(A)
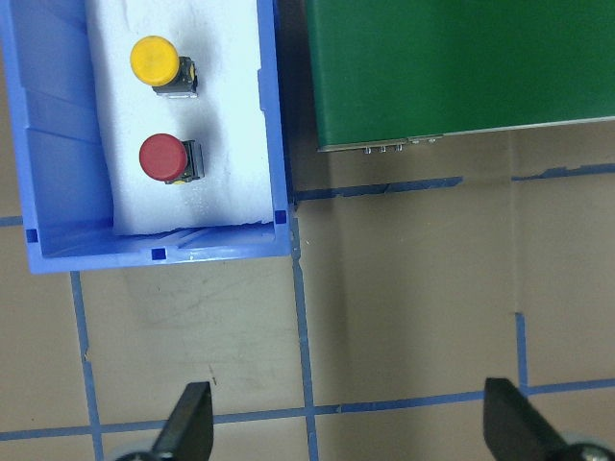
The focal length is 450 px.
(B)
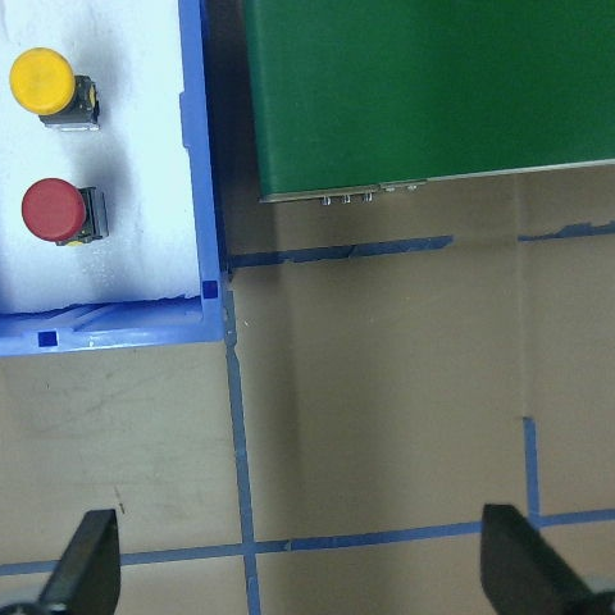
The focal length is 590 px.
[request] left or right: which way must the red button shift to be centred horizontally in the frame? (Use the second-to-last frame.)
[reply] right
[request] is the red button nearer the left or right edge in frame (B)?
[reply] left
